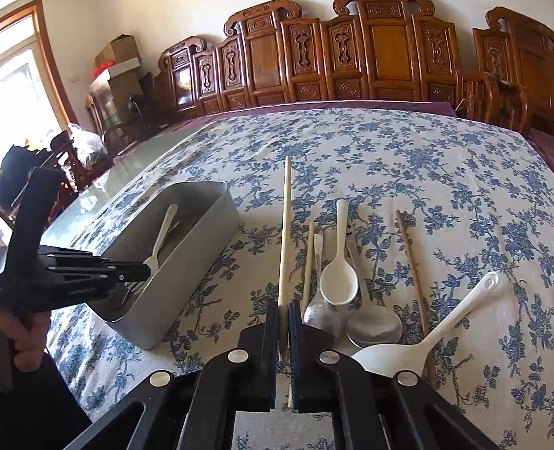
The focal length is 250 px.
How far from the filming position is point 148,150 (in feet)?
2.672

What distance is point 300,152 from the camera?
44.3 cm

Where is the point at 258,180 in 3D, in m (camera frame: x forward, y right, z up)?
(0.394, -0.030, 0.071)

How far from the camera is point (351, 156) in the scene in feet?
1.279

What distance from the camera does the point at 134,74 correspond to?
156.5 cm

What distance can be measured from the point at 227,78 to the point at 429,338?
168.3 cm

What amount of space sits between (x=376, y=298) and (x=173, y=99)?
2031 millimetres

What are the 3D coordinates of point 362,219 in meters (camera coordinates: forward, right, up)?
(0.270, 0.096, 0.007)

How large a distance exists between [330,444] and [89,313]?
1.057 ft

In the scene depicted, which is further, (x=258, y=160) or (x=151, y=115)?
(x=151, y=115)

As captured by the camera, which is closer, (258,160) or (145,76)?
(258,160)

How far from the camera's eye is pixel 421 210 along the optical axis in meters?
0.260

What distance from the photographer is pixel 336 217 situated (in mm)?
281

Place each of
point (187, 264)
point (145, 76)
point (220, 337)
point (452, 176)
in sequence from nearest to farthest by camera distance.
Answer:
point (220, 337) → point (187, 264) → point (452, 176) → point (145, 76)

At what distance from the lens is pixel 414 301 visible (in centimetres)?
18.0

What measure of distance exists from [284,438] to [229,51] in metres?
1.749

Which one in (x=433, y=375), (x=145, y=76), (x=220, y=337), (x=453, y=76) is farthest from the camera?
(x=145, y=76)

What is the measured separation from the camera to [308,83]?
1.196 meters

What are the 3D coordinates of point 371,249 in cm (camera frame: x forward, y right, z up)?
(23.5, 9.4, -2.3)

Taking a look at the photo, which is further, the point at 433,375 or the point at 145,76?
the point at 145,76

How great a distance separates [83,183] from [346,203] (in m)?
1.713

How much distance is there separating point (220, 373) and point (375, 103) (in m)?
1.215

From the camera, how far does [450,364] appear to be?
130mm
